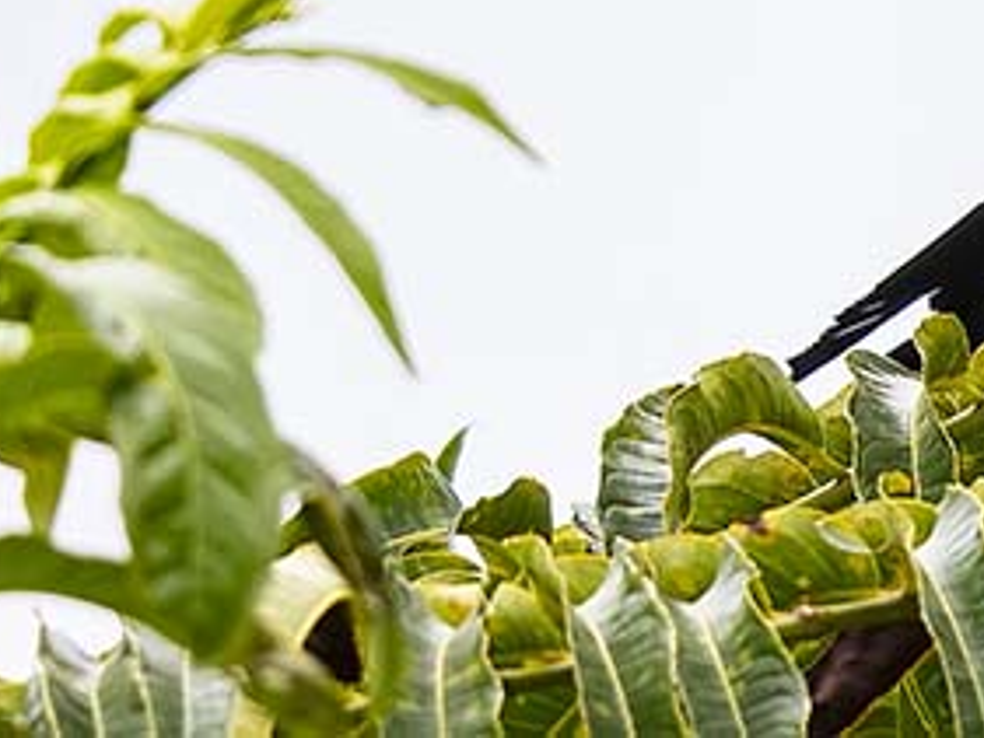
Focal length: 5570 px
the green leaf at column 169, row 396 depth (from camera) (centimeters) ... 134
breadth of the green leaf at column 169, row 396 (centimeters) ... 4
